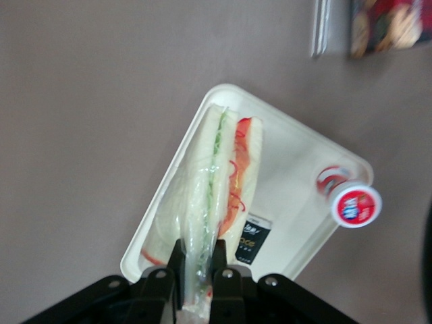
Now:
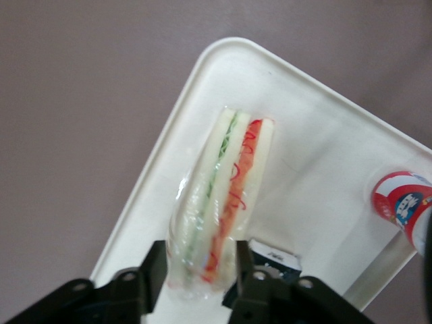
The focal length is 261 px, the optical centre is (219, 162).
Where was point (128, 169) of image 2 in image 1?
[159, 165]
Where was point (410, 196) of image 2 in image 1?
[332, 181]
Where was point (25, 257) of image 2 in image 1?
[89, 223]
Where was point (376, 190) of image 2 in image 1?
[318, 178]
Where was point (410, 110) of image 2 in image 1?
[338, 127]
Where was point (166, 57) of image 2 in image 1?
[183, 94]
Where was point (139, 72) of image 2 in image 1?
[166, 104]
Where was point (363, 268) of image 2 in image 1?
[313, 229]
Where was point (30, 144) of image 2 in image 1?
[94, 149]
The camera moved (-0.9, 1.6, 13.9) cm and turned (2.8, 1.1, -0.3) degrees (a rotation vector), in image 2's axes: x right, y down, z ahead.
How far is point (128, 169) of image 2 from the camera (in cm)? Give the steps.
Same point in image 1: (159, 165)
Lens distortion: small
Without the rotation = (159, 165) rotated by (-2.8, -1.1, 0.3) degrees = (154, 177)
Parallax in x = 154 - 128 = 26 px
Pixels from centre = 154 - 219 = -65 px
Depth = (focal length · move right - pixels from centre · move ahead) / parallax = (261 · (-0.9) - (-65) · 13.9) / 26 = (-234.9 - (-903.5)) / 26 = 668.6 / 26 = 25.7 cm
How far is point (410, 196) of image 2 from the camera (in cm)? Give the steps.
Same point in image 1: (332, 181)
Lens distortion: small
Without the rotation = (332, 181) rotated by (-2.8, -1.1, 0.3) degrees = (326, 194)
Parallax in x = 326 - 410 = -84 px
Pixels from centre = 326 - 219 = 107 px
Depth = (focal length · move right - pixels from centre · move ahead) / parallax = (261 · (-0.9) - 107 · 13.9) / (-84) = (-234.9 - 1487.3) / (-84) = -1722.2 / (-84) = 20.5 cm
